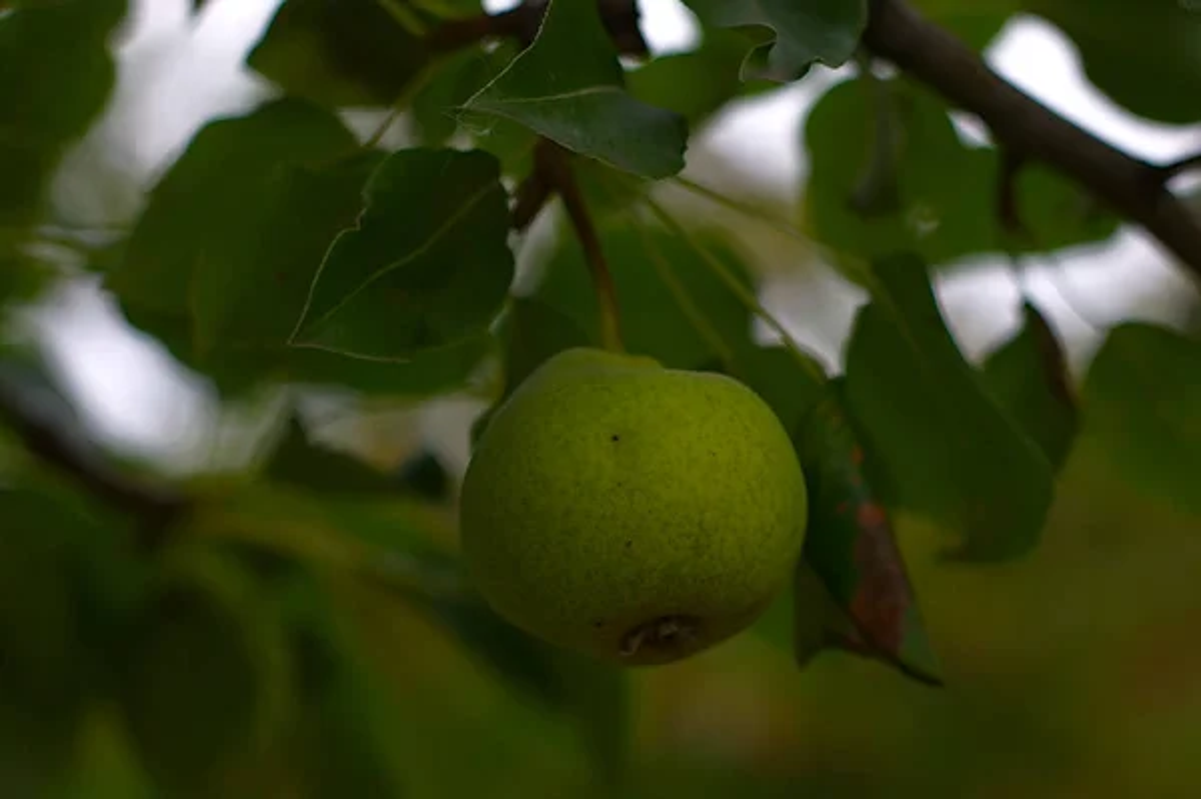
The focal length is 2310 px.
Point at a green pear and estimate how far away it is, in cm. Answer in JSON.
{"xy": [633, 509], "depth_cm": 34.8}
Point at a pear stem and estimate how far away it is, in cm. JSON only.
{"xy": [585, 235], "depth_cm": 39.9}
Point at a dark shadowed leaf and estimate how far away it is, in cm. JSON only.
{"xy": [923, 181], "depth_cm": 49.5}
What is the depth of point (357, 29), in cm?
40.9
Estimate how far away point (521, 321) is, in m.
0.421
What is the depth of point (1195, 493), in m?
0.474
